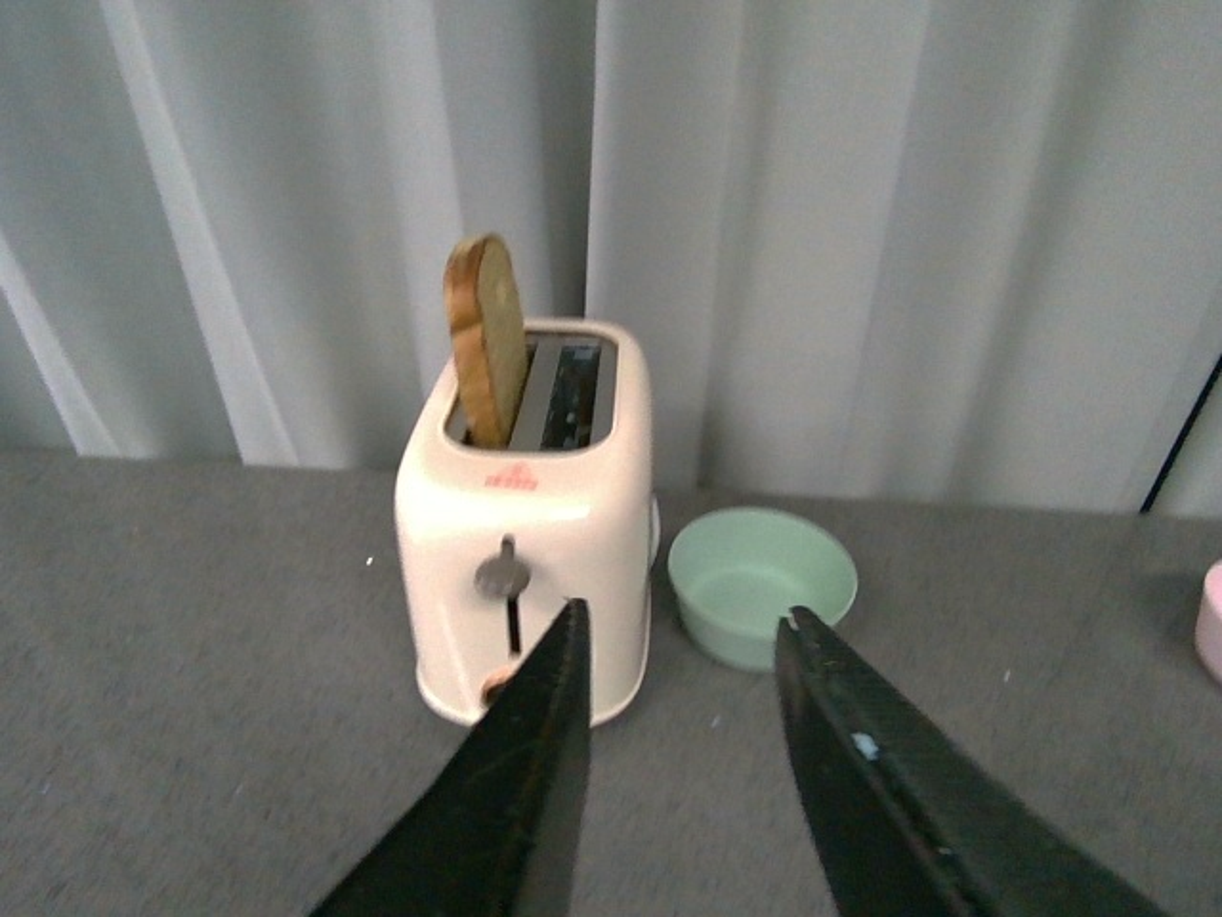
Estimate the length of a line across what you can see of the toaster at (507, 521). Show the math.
Real size ≈ 12.9 cm
Opposite edges: (396, 521), (657, 521)
Size in the image = 657 - 396 = 261 px
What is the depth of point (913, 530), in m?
0.61
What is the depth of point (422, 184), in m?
0.50
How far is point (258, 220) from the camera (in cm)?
52.5
